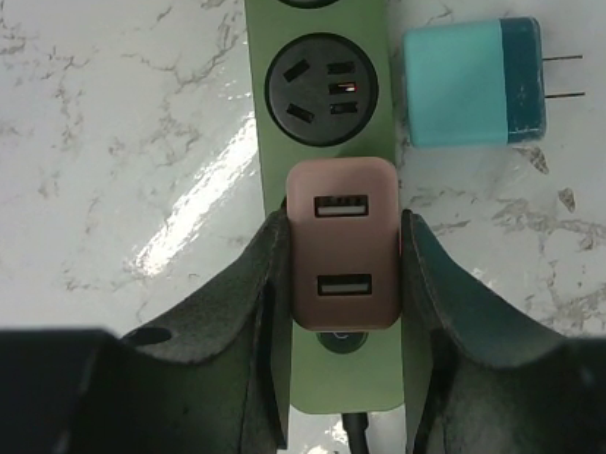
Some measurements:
(1) Scrolling through this picture from its upper end, which of the teal charger or the pink USB charger plug do you come across first?
Solution: The teal charger.
(2) For a narrow frame that holds only half the photo, left or right, which half should go in so the teal charger is included?
Solution: Right.
(3) Splitting the image with a vertical line between the pink USB charger plug and the teal charger, is the pink USB charger plug in the right or left part?
Solution: Left.
